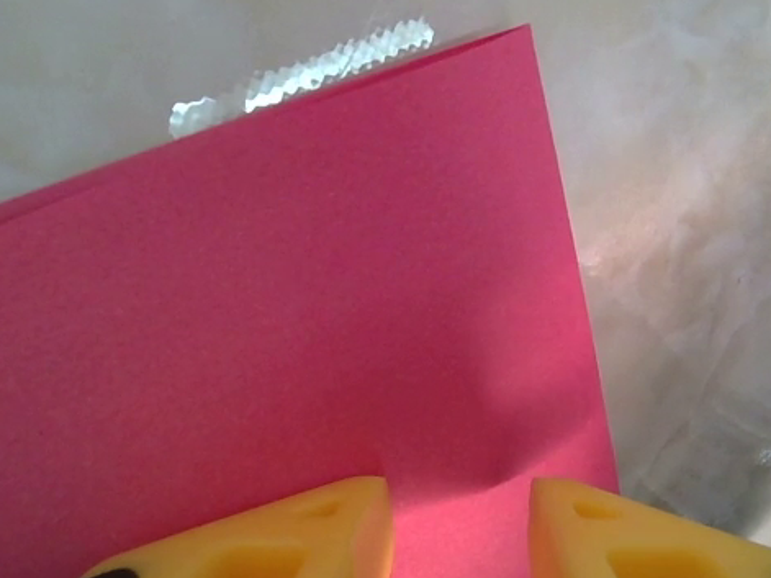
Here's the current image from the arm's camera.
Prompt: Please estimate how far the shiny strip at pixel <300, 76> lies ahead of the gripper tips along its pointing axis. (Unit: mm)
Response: Something like 5 millimetres.

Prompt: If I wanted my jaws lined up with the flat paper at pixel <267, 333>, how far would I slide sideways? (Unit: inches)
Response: Estimate: 0.9 inches left.

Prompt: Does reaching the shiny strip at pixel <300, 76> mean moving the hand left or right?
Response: Left, that's it.

